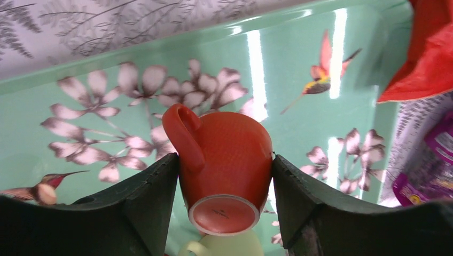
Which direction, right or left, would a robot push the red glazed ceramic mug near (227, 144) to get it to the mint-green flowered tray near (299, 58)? Right
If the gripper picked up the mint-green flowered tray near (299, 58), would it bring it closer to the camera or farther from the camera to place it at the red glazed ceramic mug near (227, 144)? Closer
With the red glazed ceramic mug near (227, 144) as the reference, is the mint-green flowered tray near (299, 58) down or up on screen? Up
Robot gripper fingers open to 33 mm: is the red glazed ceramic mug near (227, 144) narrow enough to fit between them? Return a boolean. False
